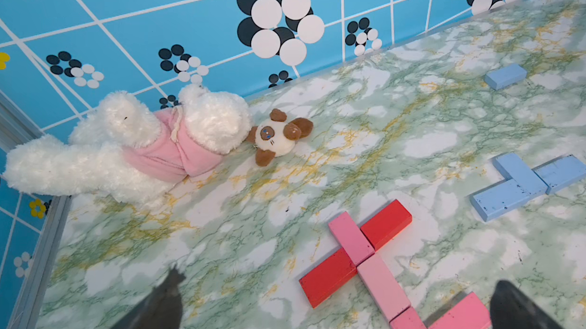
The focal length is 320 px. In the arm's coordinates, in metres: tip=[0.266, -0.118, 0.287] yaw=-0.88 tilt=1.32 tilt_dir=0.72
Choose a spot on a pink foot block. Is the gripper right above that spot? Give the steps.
Pink foot block: at (464, 322)
Spot straight below the gripper: below the image
Offset right in the image ≈ 0.098 m
Offset up in the image ≈ 0.071 m
Image right, in the arm's axes = (cos(yaw), sin(yaw)) = (cos(-0.88), sin(-0.88)) = (0.637, -0.771)
Image up, in the arm's axes = (-sin(yaw), cos(yaw)) = (0.771, 0.637)
Move = offset right · image right + offset up · image up = 0.098 · (0.637, -0.771) + 0.071 · (0.771, 0.637) = (0.117, -0.030) m
Target = tip + move = (0.266, -0.118) + (0.117, -0.030) = (0.383, -0.148) m
Length of the move = √(0.117² + (-0.030)²) = 0.121 m
Lined up (within 0.02 m)? 0.121 ≥ 0.02, so no
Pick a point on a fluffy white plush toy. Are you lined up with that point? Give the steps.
Fluffy white plush toy: at (130, 152)
Spot straight below the gripper: below the image
Offset right in the image ≈ -0.274 m
Offset up in the image ≈ 0.235 m
Image right, in the arm's axes = (cos(yaw), sin(yaw)) = (cos(-0.88), sin(-0.88)) = (0.637, -0.771)
Image up, in the arm's axes = (-sin(yaw), cos(yaw)) = (0.771, 0.637)
Move = offset right · image right + offset up · image up = -0.274 · (0.637, -0.771) + 0.235 · (0.771, 0.637) = (0.007, 0.361) m
Target = tip + move = (0.266, -0.118) + (0.007, 0.361) = (0.273, 0.243) m
Length of the move = √(0.007² + 0.361²) = 0.361 m
Lined up (within 0.02 m)? 0.361 ≥ 0.02, so no
